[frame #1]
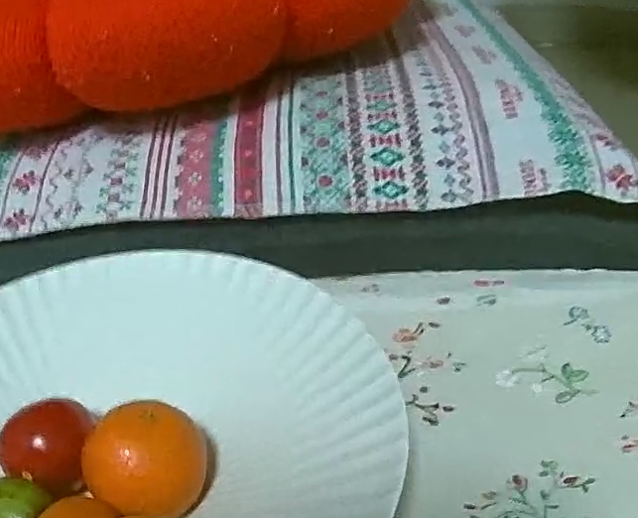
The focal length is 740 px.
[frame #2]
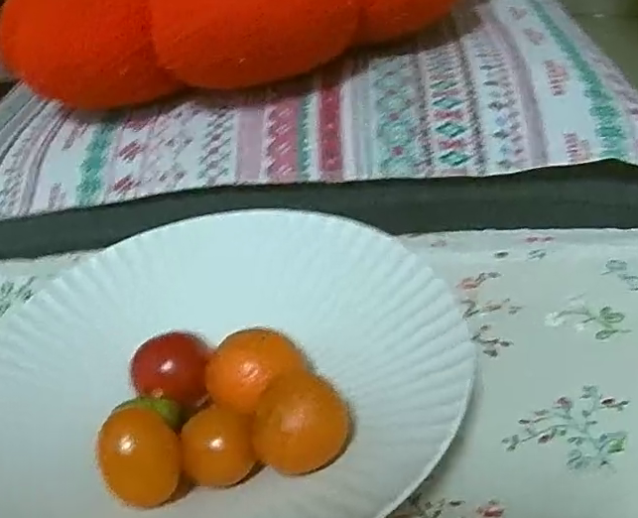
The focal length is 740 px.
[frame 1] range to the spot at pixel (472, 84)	15.6 inches
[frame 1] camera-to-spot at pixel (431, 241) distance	14.0 inches
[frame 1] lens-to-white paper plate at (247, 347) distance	10.8 inches
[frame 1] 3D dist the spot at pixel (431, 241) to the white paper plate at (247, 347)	4.8 inches
